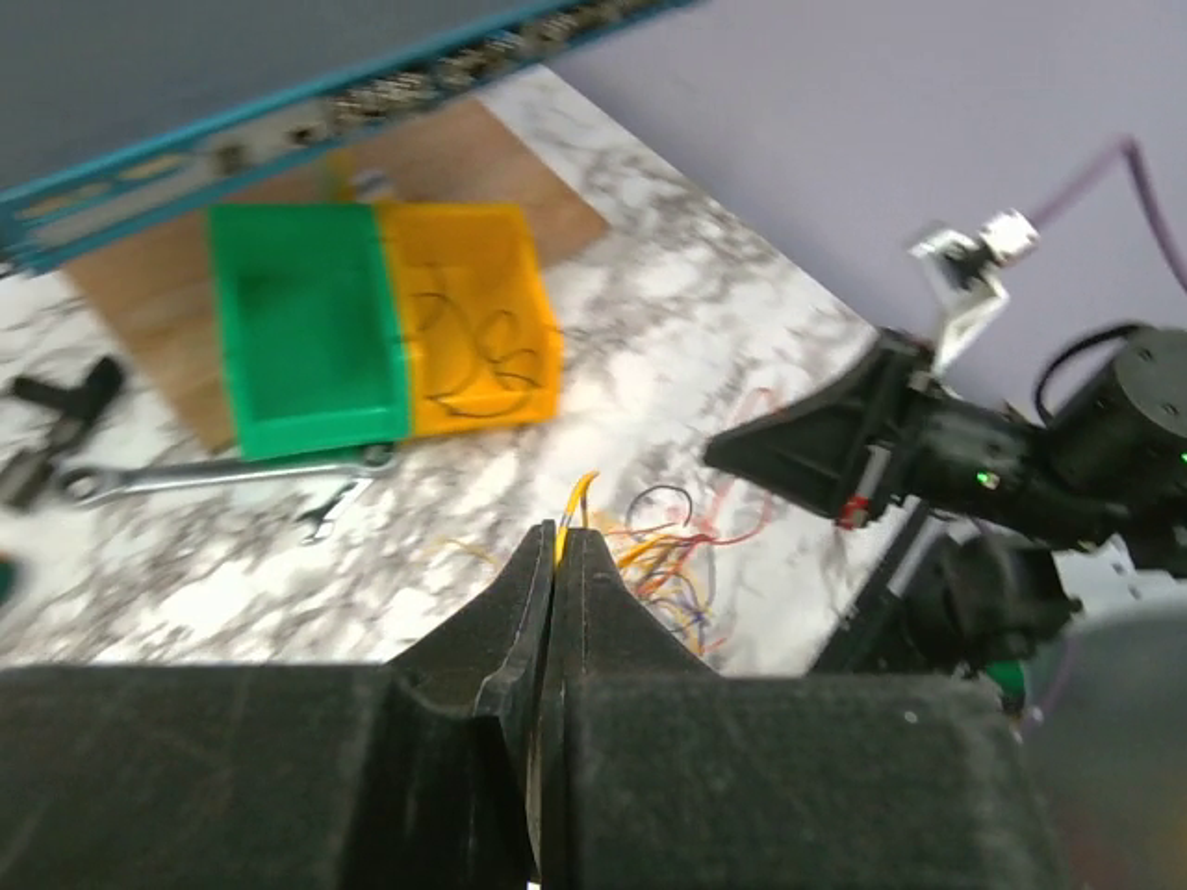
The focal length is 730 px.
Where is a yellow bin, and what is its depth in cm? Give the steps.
Location: (485, 343)
Edges: (457, 204), (494, 425)
Span in the image = sqrt((494 - 457)^2 + (425 - 204)^2) = 224 px
Real span ≈ 18.6 cm
Depth = focal length * real span / span in the image = 730 * 18.6 / 224 = 60.6 cm
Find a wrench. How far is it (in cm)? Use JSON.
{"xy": [88, 486], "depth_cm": 50.4}
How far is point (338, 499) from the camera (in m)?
0.552
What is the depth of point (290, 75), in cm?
32.7
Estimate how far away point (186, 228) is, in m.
0.615
